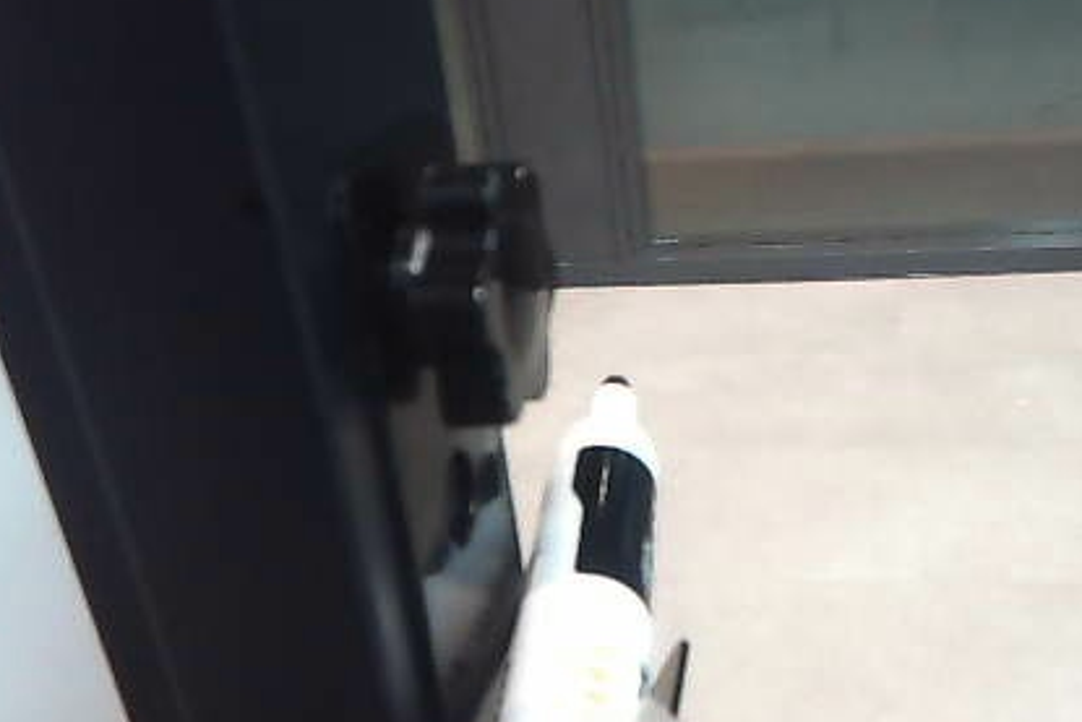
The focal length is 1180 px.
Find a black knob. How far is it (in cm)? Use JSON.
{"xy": [470, 269], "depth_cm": 9.3}
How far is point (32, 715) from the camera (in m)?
0.127
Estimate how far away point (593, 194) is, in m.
2.163
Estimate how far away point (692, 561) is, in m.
1.497
